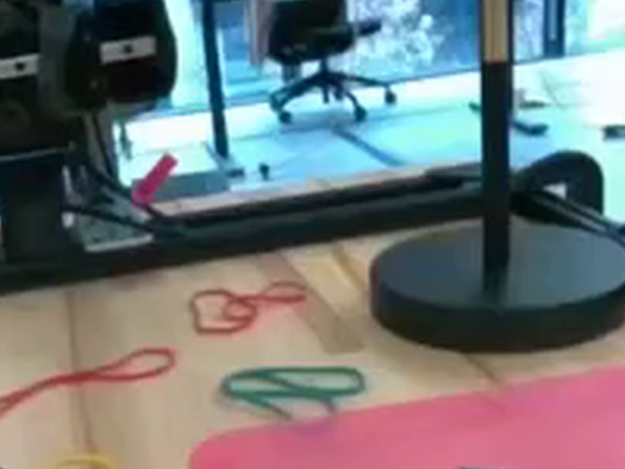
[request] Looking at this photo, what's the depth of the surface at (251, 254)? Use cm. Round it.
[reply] It's about 78 cm away.
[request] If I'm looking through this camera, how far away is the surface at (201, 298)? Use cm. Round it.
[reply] About 70 cm from the camera.
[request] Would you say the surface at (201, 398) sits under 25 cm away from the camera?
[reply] No
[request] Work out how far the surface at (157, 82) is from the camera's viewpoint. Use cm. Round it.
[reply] 58 cm or so.
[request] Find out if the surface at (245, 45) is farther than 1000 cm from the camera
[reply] No
